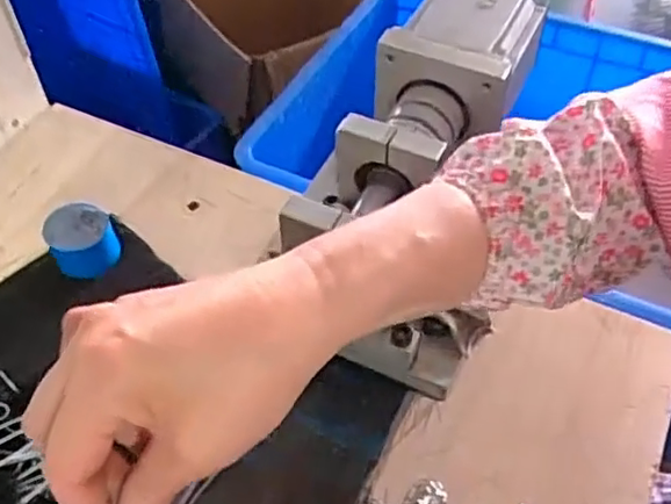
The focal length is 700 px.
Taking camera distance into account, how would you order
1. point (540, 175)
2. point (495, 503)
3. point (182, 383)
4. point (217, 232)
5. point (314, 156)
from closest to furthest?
point (182, 383)
point (540, 175)
point (495, 503)
point (217, 232)
point (314, 156)

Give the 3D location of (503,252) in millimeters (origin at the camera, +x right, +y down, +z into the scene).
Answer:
(70, 0, 290)

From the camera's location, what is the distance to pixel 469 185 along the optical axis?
0.29 m

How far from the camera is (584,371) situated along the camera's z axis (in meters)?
0.50

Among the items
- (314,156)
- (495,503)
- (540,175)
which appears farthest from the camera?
(314,156)

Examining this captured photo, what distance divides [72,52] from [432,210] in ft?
3.78

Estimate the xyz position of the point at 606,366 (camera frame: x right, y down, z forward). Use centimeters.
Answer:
(19.4, 8.2, 49.9)

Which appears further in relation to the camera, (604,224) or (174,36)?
(174,36)

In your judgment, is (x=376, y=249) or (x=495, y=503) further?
(x=495, y=503)

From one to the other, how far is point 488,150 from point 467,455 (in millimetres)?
237

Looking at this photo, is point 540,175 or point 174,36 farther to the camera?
point 174,36

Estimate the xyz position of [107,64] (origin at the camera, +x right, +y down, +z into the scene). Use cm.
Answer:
(-42.2, -34.7, 129.2)

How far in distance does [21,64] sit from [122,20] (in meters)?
0.66

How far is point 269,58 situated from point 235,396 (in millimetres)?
1051

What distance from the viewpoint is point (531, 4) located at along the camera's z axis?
464 millimetres

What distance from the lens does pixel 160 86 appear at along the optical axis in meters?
1.36

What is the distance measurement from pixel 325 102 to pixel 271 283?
59.5cm

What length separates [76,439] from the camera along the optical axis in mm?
235

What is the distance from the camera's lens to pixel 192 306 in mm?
246

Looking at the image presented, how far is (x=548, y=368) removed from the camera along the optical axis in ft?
1.63

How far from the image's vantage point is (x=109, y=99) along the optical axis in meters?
1.34

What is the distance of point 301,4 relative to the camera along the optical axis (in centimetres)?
162.3

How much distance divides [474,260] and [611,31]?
2.224 ft
